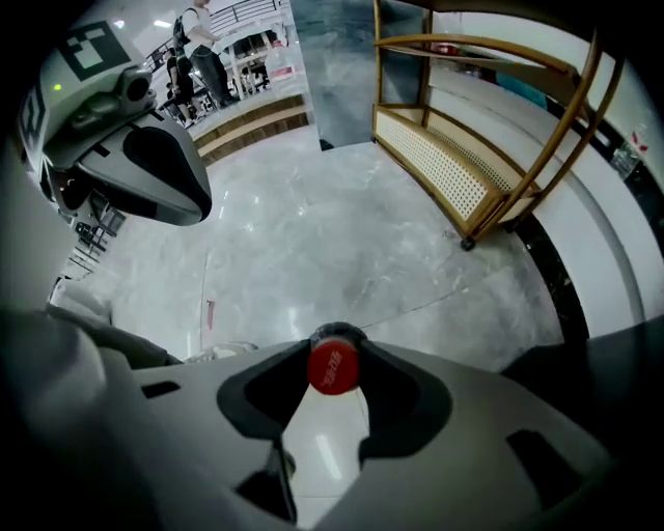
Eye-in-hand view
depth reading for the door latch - Not in the image.
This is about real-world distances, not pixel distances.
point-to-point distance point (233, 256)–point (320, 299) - 336 millimetres.
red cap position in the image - (335, 368)
